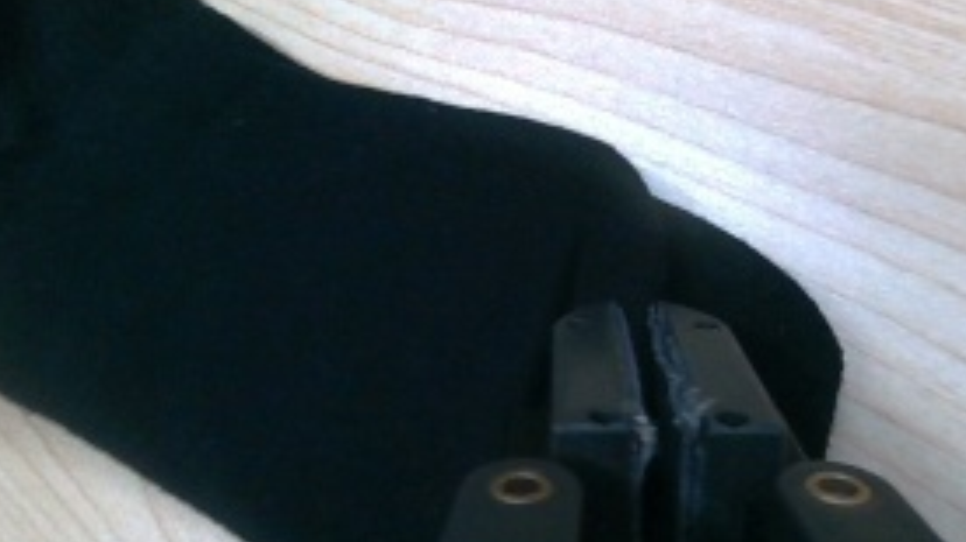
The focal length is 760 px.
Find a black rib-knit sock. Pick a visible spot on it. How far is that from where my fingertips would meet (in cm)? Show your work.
Where the fingertips would meet: at (619, 379), depth: about 11.2 cm
Black rib-knit sock: at (246, 257), depth: about 13.8 cm
Ahead = object depth - fingertip depth = 13.8 - 11.2 = 2.6 cm
Right of the fingertips: about -6.5 cm
Down from the fingertips: about -2.1 cm
Straight-line distance = sqrt(ahead^2 + right^2 + down^2) = sqrt(2.6^2 + (-6.5)^2 + (-2.1)^2) = 7.3 cm
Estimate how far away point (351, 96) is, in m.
0.149
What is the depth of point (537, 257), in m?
0.116
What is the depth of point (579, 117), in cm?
14.0
